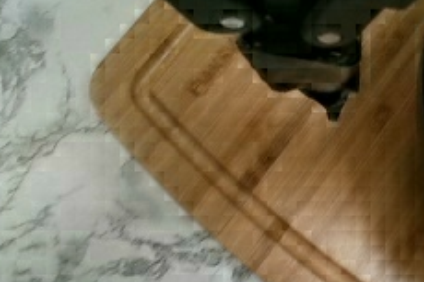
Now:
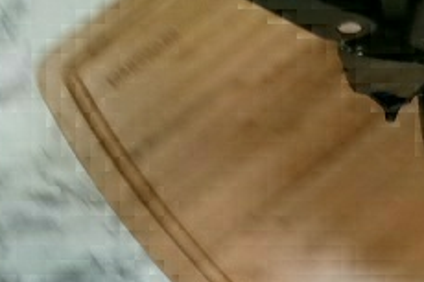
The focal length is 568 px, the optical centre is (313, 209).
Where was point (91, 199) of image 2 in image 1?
[200, 255]
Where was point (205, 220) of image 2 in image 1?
[363, 246]
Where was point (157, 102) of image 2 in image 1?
[263, 106]
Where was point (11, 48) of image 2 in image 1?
[45, 81]
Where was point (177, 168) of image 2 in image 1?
[310, 186]
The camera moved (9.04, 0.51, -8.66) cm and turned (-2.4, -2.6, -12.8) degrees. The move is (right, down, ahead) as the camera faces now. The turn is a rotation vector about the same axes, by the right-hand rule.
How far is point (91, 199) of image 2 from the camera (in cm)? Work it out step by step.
In image 1: (200, 255)
Lens distortion: small
With the camera's turn undone = (200, 255) rotated by (2.4, 2.6, 12.8) degrees = (222, 208)
Parallax in x = 222 - 91 = 131 px
Pixels from centre = 222 - 313 = -91 px
Depth = (focal length × move right - pixels from centre × move ahead) / parallax = (568 × 9.04 - (-91) × (-8.66)) / 131 = (5134.72 - 788.06) / 131 = 4346.66 / 131 = 33.2 cm
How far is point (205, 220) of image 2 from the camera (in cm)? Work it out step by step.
In image 1: (363, 246)
Lens distortion: small
With the camera's turn undone = (363, 246) rotated by (2.4, 2.6, 12.8) degrees = (382, 236)
Parallax in x = 382 - 205 = 177 px
Pixels from centre = 382 - 313 = 69 px
Depth = (focal length × move right - pixels from centre × move ahead) / parallax = (568 × 9.04 - 69 × (-8.66)) / 177 = (5134.72 - (-597.54)) / 177 = 5732.26 / 177 = 32.4 cm
